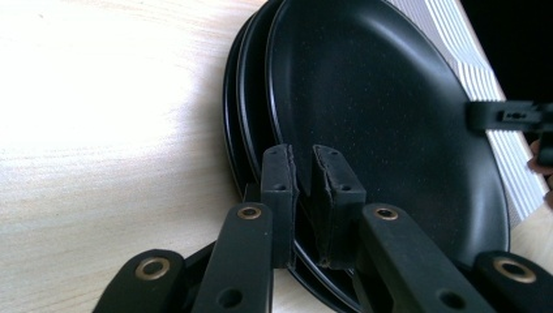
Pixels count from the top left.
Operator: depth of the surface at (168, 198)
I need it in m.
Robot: ~0.126m
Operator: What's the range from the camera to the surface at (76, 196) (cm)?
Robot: ~10.6cm
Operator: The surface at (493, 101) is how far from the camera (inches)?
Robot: ~8.5in
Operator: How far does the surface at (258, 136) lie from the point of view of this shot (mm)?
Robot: ~116mm
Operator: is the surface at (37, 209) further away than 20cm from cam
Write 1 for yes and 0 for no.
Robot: 0
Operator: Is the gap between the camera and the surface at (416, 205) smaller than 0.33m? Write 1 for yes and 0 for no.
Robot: 1
